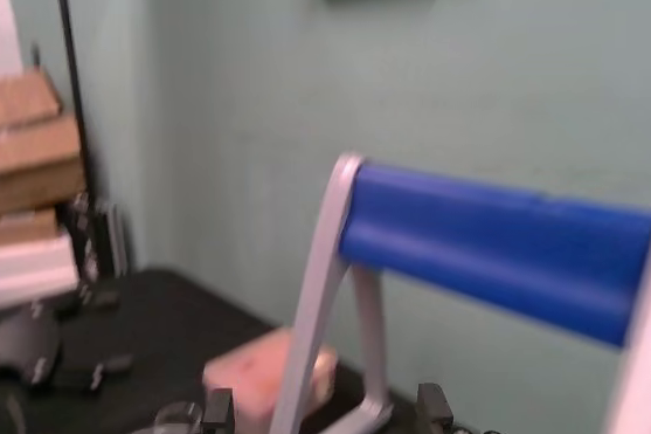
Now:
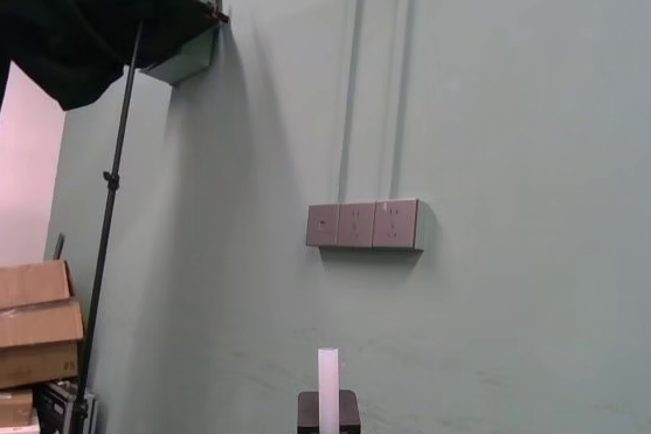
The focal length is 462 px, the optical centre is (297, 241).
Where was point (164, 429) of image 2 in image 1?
[187, 225]
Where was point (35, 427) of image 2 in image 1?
[65, 240]
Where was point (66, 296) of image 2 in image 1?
[55, 111]
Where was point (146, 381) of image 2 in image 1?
[159, 183]
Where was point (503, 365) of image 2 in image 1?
[555, 88]
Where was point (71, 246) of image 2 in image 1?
[47, 55]
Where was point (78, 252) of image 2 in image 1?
[56, 60]
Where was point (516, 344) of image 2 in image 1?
[574, 58]
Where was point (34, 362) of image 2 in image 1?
[45, 180]
